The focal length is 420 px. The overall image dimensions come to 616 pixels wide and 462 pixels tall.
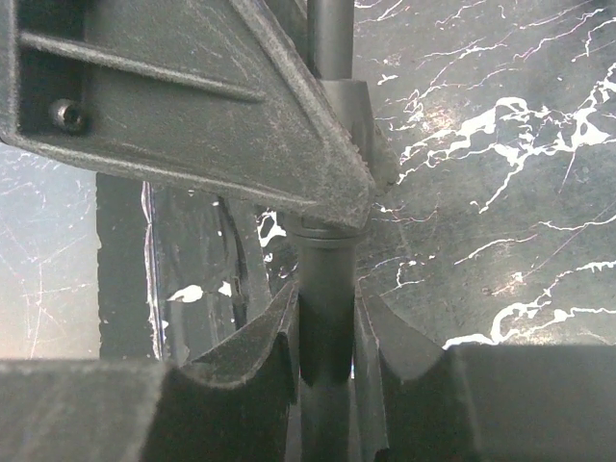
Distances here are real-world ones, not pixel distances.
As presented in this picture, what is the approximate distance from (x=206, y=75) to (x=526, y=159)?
0.249 m

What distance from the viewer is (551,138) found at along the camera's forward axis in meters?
0.272

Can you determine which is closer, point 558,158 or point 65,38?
point 65,38

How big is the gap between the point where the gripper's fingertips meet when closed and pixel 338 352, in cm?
3.0

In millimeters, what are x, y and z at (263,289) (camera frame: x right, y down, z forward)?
(-33, 43, 311)

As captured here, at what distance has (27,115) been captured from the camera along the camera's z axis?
9.3 centimetres

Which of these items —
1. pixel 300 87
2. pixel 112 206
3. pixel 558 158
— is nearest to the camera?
pixel 300 87

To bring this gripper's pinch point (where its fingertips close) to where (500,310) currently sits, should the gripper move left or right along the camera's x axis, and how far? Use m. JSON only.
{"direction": "right", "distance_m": 0.112}

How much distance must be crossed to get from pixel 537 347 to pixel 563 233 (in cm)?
25.8

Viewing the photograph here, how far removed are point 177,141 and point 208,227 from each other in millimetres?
253

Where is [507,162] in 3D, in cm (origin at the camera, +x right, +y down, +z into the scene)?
(13.7, -4.7, 27.7)

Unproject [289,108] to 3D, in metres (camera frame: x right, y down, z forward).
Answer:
(-0.004, -0.026, 0.090)

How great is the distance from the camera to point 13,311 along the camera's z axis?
15.17 inches

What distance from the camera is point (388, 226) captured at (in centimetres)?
29.2

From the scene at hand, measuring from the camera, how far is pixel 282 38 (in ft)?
0.298

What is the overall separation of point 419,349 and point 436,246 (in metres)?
0.204

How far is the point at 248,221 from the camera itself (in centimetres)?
33.5

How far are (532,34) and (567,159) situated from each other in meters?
0.107

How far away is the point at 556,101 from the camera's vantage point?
27.9 centimetres

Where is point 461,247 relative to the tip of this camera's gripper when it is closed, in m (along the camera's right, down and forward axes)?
(0.094, -0.009, 0.121)

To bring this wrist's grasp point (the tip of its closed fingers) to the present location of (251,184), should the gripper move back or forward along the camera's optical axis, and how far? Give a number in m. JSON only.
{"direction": "back", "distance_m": 0.052}

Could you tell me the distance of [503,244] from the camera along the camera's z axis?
10.27 inches

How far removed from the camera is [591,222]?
0.247 metres

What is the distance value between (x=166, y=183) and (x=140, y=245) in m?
0.283

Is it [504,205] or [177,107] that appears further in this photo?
[504,205]

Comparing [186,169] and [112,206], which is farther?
[112,206]

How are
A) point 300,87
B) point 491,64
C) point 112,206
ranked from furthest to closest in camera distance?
1. point 112,206
2. point 491,64
3. point 300,87
